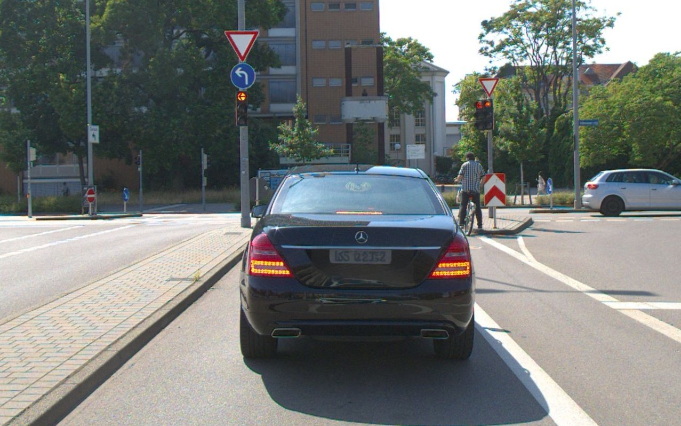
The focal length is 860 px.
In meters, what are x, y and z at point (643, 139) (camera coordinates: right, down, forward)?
(17.54, -4.05, 49.24)

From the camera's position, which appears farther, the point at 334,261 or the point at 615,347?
the point at 615,347

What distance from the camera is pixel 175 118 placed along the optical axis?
59.5 m

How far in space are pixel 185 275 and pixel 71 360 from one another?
5.02m

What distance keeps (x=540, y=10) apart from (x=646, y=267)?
6637 cm

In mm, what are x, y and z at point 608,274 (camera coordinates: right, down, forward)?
(3955, 858, 12661)

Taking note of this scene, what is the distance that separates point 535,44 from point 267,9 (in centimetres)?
2765

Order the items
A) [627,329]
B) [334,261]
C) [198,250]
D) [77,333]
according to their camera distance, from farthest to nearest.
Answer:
1. [198,250]
2. [627,329]
3. [77,333]
4. [334,261]

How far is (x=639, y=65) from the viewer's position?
52556 mm

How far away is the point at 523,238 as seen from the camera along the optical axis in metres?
18.9

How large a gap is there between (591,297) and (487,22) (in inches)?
2642

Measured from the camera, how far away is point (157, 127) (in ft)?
192

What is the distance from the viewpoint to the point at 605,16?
75279 millimetres

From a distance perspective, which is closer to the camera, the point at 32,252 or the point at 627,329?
the point at 627,329

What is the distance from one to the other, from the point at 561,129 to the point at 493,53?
12.5 m

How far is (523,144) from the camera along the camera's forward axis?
45.7 m

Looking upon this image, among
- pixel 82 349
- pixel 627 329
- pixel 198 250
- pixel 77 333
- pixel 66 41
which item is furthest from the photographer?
pixel 66 41

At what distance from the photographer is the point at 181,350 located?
730 cm

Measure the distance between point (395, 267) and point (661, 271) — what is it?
835 cm

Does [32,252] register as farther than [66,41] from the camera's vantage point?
No

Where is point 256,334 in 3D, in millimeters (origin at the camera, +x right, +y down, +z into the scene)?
(-650, 897, 6772)

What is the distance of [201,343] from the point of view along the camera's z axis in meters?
7.53

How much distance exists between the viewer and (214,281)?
11256 millimetres
